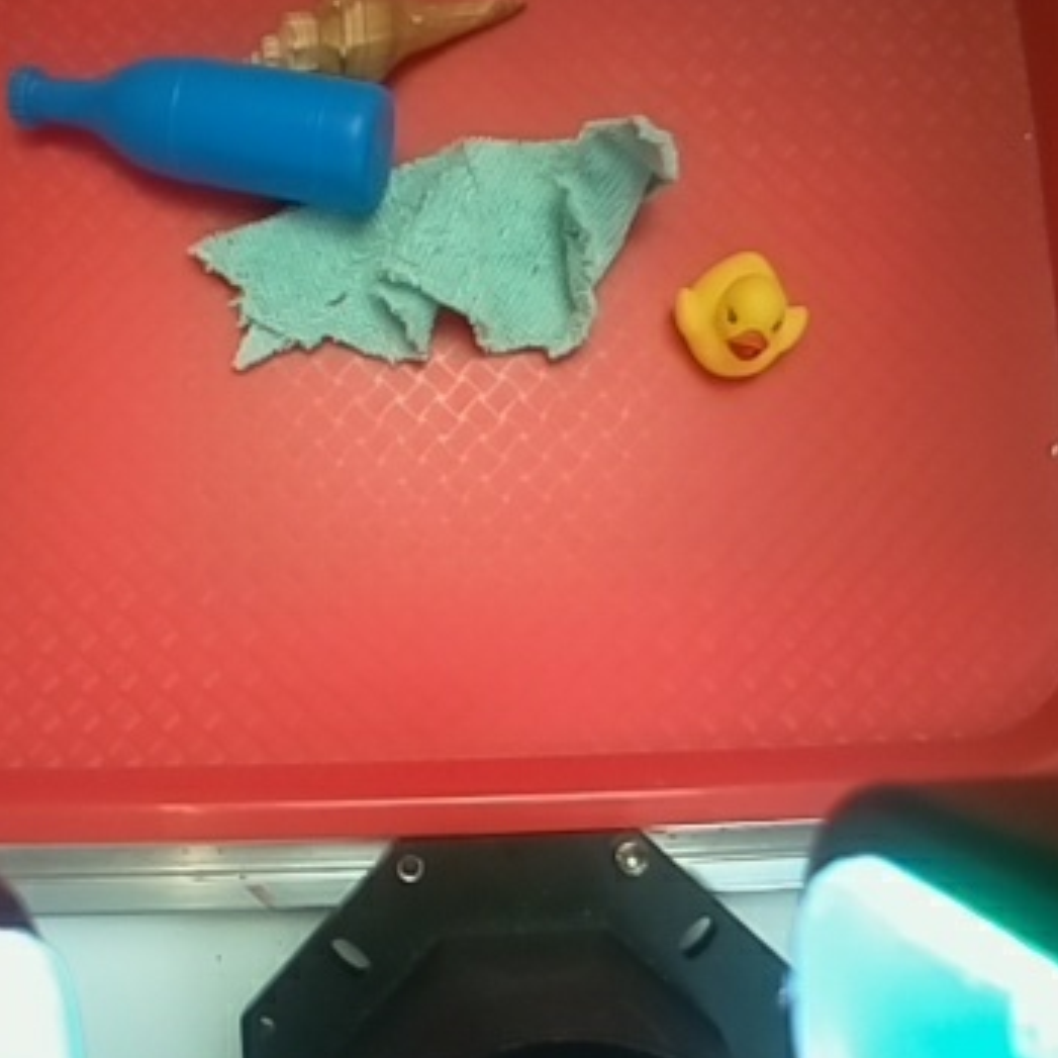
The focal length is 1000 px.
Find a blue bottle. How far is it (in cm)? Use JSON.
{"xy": [207, 128], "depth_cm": 26.3}
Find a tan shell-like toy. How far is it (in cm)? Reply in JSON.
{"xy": [371, 25], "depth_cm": 26.9}
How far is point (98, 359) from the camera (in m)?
0.286
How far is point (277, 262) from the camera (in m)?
0.282
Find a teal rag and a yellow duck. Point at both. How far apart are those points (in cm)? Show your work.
Teal rag: at (450, 253), depth ≈ 27.8 cm
Yellow duck: at (738, 319), depth ≈ 27.6 cm
Gap across the image ≈ 8.2 cm
Depth gap = 27.8 - 27.6 = 0.2 cm
Total distance = sqrt(gap across the image^2 + depth gap^2) = sqrt(8.2^2 + 0.2^2) = 8.2 cm
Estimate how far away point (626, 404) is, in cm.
28.6
